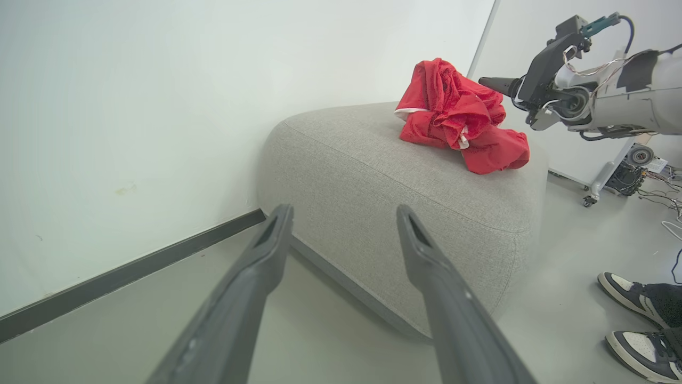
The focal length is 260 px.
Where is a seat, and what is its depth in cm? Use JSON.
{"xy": [373, 176], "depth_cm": 43.9}
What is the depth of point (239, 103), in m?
0.53
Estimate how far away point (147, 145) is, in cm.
43.2
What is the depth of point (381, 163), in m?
0.45
